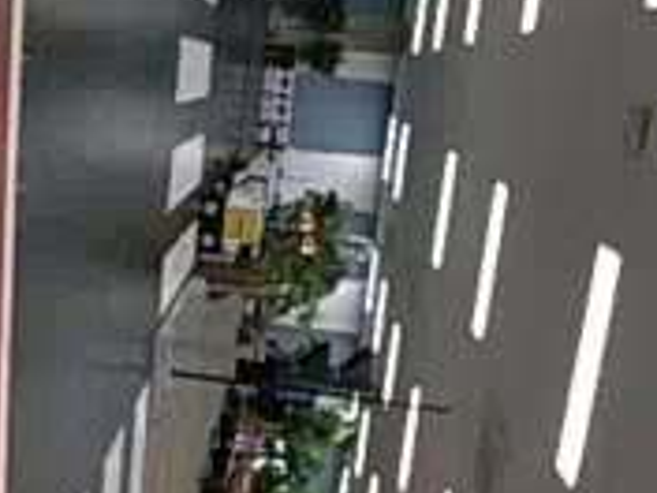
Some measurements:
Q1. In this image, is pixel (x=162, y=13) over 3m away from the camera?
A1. yes

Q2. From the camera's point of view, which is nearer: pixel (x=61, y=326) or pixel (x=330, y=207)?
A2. pixel (x=61, y=326)

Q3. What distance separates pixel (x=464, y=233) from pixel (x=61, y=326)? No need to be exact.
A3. 4.8m

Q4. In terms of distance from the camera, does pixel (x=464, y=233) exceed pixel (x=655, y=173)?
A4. yes

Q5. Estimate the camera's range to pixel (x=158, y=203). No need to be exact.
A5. 6.5m

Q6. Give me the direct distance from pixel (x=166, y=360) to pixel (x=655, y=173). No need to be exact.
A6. 4.5m

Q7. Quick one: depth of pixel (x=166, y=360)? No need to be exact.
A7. 7.1m

